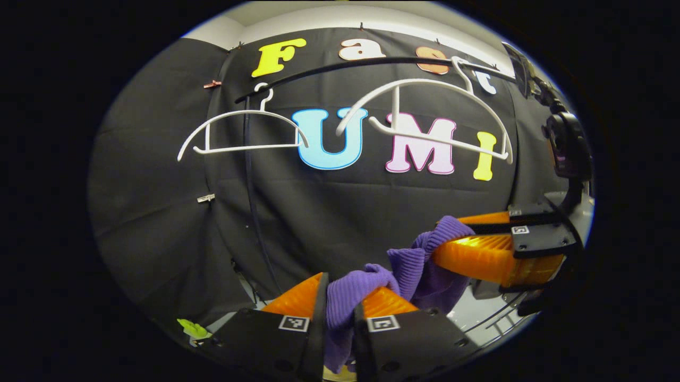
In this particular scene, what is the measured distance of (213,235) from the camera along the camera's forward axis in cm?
71.8

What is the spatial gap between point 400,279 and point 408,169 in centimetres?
59.6

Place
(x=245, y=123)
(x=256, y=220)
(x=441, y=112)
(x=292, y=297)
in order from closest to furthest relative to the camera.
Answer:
(x=292, y=297)
(x=245, y=123)
(x=256, y=220)
(x=441, y=112)

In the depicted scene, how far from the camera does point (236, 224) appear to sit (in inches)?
30.57

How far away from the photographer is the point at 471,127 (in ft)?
1.819

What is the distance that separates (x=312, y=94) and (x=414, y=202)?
687 mm

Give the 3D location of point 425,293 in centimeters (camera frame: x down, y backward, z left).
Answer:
(11.1, -12.3, -8.4)

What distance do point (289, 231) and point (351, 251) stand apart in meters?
0.310

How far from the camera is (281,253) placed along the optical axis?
80.7 centimetres

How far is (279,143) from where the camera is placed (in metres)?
0.674

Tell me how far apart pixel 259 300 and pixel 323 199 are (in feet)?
3.866

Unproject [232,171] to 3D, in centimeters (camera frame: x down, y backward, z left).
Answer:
(-12.0, -69.9, 51.0)

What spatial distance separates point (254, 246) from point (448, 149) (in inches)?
43.94

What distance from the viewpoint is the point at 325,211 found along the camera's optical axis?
2.341 feet

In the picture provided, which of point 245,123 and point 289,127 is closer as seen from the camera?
point 245,123

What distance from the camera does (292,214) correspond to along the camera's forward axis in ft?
2.399

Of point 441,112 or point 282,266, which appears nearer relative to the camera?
point 441,112

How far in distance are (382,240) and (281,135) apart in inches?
27.17

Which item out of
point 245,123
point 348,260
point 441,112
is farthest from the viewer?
point 348,260

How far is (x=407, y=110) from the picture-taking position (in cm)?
58.8

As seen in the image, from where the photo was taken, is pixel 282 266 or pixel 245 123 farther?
pixel 282 266

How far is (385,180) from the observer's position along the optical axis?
658 millimetres

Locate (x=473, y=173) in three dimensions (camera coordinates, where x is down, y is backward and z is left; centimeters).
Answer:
(-9.9, -58.6, -60.9)
